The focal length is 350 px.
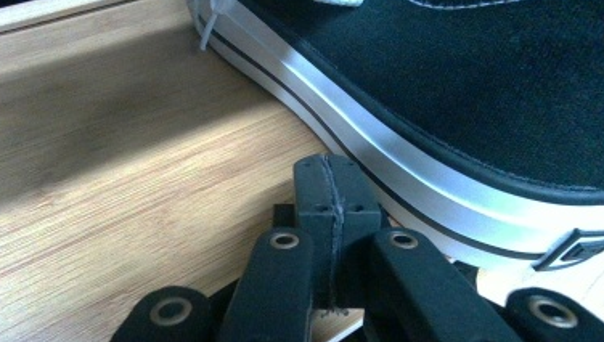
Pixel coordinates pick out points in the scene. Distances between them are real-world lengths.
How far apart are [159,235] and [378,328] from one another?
0.232ft

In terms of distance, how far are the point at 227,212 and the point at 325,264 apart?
0.045 meters

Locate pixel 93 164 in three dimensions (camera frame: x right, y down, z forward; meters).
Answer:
(-0.075, -0.002, 0.122)

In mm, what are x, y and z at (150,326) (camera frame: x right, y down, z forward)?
(-24, 24, 53)

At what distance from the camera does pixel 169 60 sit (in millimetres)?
160

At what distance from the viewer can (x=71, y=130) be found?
13.1cm

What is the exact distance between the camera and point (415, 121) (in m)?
0.097

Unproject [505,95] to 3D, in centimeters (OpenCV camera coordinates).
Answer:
(4.8, -1.8, 8.4)

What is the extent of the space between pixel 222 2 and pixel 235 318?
0.415 feet

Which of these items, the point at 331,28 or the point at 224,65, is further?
the point at 224,65

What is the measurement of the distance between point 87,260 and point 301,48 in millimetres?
95

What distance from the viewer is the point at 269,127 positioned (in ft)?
0.449

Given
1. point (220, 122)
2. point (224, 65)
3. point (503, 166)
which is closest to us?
point (503, 166)

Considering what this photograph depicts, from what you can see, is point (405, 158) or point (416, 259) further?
point (405, 158)

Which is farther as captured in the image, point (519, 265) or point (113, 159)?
point (113, 159)

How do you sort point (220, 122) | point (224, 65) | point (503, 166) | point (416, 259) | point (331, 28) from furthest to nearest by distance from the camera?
point (224, 65)
point (220, 122)
point (331, 28)
point (503, 166)
point (416, 259)

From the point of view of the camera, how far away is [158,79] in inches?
5.95

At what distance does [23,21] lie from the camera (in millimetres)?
170

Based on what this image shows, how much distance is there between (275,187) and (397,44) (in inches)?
2.32

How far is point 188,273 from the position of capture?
3.94 inches

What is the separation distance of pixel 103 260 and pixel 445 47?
0.372 feet

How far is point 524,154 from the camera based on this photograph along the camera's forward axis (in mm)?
83

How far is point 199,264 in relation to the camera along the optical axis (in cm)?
10.2
